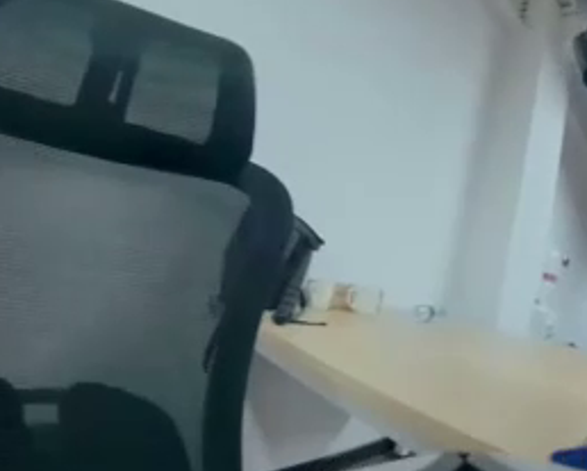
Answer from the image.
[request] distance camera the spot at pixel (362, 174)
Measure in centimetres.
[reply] 119.8
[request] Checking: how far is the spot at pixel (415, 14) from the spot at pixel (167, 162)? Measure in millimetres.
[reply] 1337
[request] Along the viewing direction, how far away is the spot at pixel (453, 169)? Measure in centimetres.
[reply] 145.7
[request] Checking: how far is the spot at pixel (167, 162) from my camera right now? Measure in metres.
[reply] 0.371
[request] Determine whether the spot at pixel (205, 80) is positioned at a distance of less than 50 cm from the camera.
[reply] yes
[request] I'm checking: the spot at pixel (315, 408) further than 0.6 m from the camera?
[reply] yes
